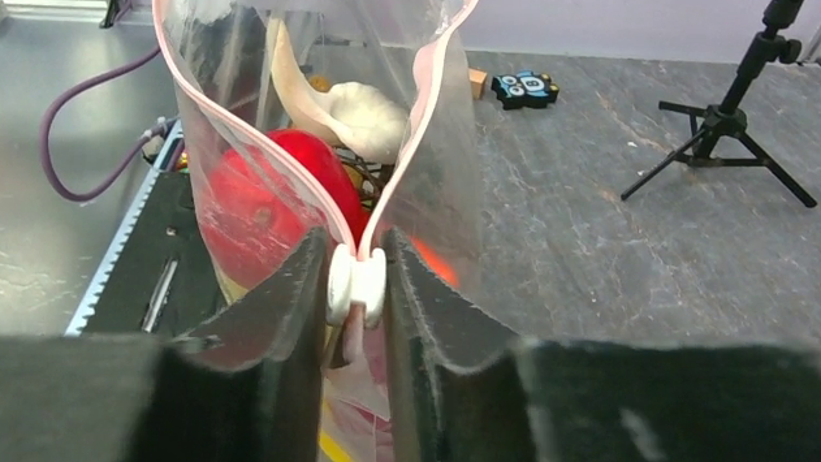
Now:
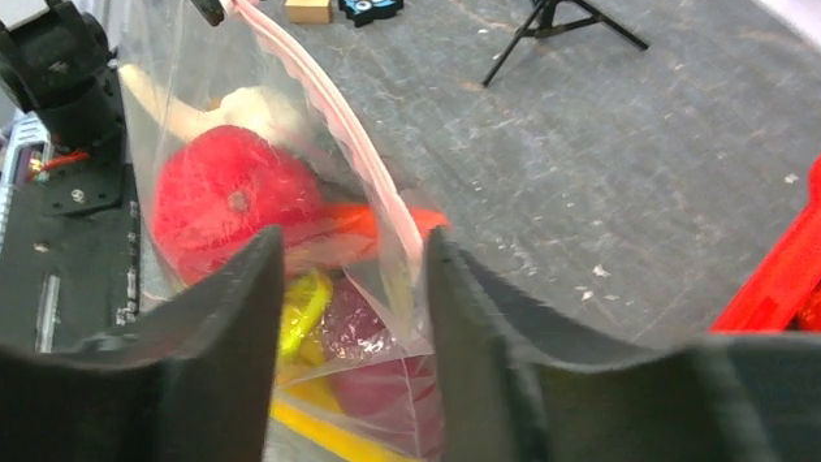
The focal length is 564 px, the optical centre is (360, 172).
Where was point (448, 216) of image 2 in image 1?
[555, 319]
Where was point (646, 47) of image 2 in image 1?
[813, 204]
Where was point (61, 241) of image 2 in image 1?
[189, 231]
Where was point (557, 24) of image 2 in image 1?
[714, 156]
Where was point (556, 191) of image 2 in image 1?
[679, 327]
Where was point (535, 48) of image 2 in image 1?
[684, 175]
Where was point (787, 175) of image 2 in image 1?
out of view
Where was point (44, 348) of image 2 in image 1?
[149, 324]
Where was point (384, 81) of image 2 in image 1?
[520, 167]
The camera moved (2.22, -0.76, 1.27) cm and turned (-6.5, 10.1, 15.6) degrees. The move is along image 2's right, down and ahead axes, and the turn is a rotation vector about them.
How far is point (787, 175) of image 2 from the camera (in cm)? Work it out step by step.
Same point in image 1: out of view, so can't triangulate
Estimated depth ≈ 48.1 cm
